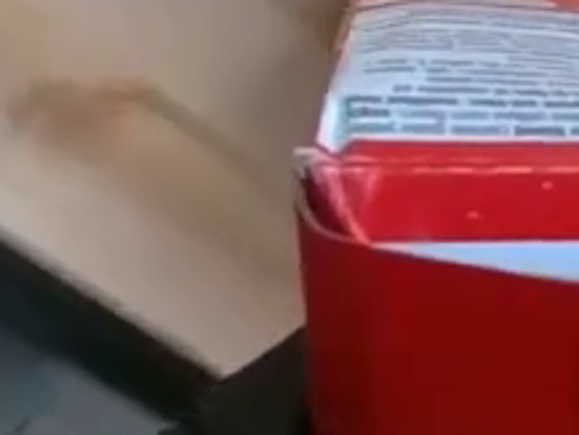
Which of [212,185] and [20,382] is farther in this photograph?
[20,382]

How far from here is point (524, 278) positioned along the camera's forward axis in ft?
0.21

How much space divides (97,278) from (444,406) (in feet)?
0.51

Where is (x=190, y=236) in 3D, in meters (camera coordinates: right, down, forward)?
(-0.021, 0.004, 0.204)

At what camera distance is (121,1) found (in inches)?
7.22

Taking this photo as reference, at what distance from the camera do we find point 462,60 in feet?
0.30

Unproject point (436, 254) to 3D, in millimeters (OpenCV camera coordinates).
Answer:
(11, 3, 65)

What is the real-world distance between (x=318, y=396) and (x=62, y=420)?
17.2 cm

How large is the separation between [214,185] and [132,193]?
0.02 meters

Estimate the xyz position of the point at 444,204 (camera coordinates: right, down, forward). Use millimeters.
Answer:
(12, -1, 64)

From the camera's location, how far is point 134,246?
207 millimetres

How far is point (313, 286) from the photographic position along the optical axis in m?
0.07

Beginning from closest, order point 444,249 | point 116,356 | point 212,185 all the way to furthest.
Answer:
1. point 444,249
2. point 212,185
3. point 116,356

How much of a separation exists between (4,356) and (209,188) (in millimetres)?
69

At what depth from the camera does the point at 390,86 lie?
0.270ft

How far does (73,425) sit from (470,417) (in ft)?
0.59

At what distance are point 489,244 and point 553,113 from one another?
0.63 inches

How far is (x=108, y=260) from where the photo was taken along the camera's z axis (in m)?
0.21

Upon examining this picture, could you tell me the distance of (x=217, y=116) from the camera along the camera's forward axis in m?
0.19

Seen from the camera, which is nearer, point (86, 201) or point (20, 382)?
point (86, 201)

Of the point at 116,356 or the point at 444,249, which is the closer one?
the point at 444,249

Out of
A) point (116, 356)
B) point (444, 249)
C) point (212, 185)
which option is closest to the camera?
point (444, 249)

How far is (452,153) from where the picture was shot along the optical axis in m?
0.07
